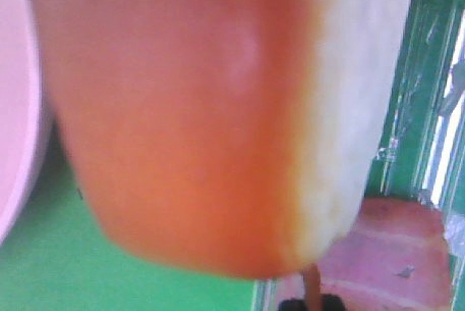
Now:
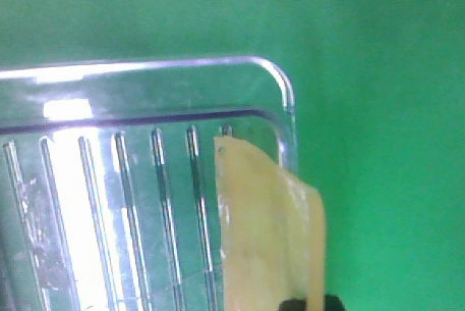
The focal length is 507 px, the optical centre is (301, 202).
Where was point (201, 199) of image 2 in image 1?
out of view
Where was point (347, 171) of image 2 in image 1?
out of view
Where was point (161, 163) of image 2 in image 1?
out of view
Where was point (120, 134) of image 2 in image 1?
out of view
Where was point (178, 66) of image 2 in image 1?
out of view
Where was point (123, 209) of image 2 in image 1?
out of view
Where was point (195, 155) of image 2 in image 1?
out of view
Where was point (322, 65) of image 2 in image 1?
out of view
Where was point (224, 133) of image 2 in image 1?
out of view
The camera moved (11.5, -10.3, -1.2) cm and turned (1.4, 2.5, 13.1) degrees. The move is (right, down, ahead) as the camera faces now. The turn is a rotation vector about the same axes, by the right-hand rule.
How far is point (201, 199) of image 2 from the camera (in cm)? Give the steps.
In image 1: out of view, so can't triangulate
Depth by eye ≈ 17.4 cm
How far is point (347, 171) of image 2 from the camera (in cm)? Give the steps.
In image 1: out of view, so can't triangulate
Depth by eye ≈ 17.9 cm
